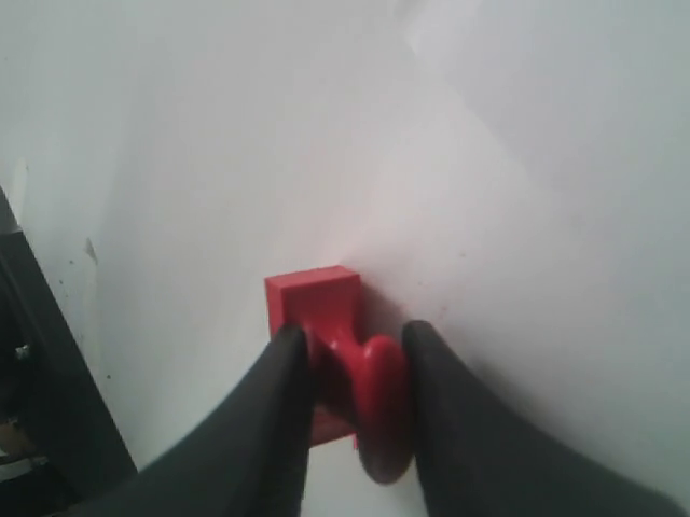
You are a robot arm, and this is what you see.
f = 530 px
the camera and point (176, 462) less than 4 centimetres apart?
no
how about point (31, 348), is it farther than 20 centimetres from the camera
yes
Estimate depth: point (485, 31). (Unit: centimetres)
11.4 centimetres
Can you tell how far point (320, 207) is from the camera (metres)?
0.154 metres
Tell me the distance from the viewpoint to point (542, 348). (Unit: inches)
4.4 inches
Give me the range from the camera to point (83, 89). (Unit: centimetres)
26.0 centimetres
